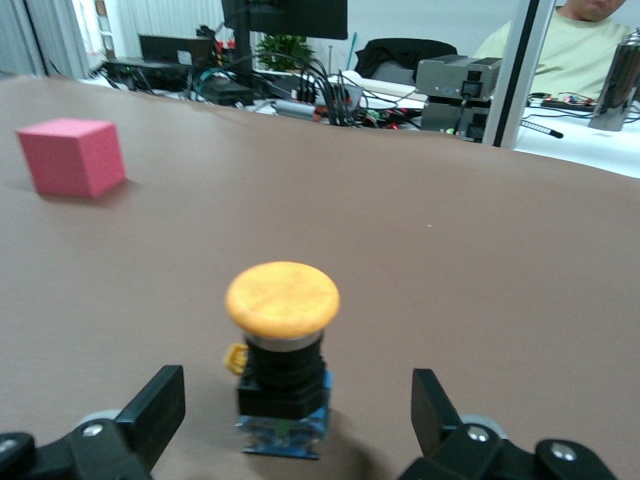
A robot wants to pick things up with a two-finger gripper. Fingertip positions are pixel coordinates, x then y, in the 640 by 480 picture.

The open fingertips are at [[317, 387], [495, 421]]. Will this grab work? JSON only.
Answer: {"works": false, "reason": "finger_hits_object"}

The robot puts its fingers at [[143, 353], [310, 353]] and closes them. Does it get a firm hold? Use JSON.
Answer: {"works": false, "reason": "finger_hits_object"}

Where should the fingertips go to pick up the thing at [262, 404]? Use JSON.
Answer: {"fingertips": [[202, 358], [361, 351]]}

